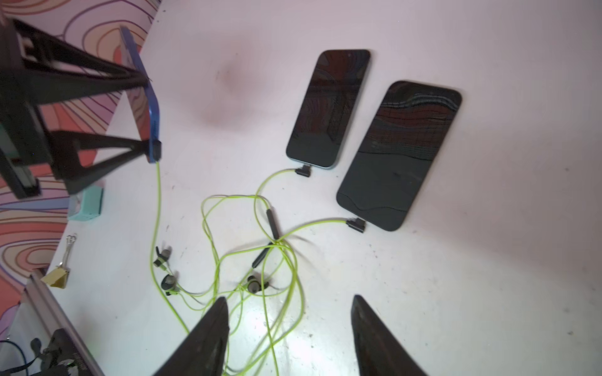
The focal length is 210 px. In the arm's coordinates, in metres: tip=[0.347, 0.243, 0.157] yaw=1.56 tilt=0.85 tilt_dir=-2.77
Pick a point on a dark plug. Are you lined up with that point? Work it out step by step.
Dark plug: pixel (157, 149)
Spot straight below the gripper: (344, 280)
Error right in the image ≈ -0.157 m
Error up in the image ≈ 0.115 m
Image right, in the arm's axes = (cos(yaw), sin(yaw)) = (cos(1.56), sin(1.56)) = (0.011, 1.000)
Image up, in the arm's axes = (-sin(yaw), cos(yaw)) = (-1.000, 0.011)
Move = error right * image right + error up * image up = -0.157 * (0.011, 1.000) + 0.115 * (-1.000, 0.011) = (-0.117, -0.156) m
New position = tip + move = (0.347, 0.243) + (-0.117, -0.156) = (0.230, 0.087) m
Length of the move = sqrt((-0.117)^2 + (-0.156)^2) = 0.195 m
Lined up (within 0.02 m)? 0.195 >= 0.02, so no
